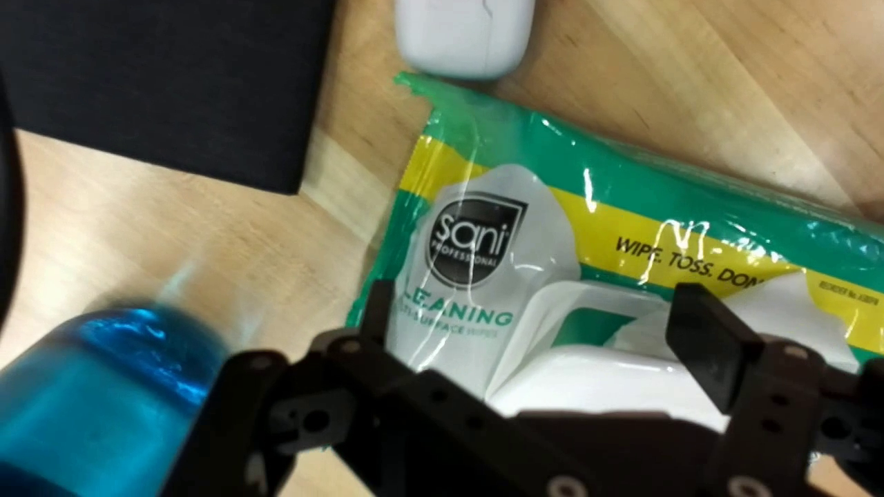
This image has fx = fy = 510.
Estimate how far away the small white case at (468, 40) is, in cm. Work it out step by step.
Real span ≈ 4.5 cm
Edges: (396, 40), (528, 40)
Span in pixels = 528 − 396 = 132 px
Distance from the camera = focal length × real span / span in pixels = 510 × 4.5 / 132 = 17.4 cm
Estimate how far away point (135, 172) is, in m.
0.22
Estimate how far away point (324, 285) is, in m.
0.24
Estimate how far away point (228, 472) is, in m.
0.08
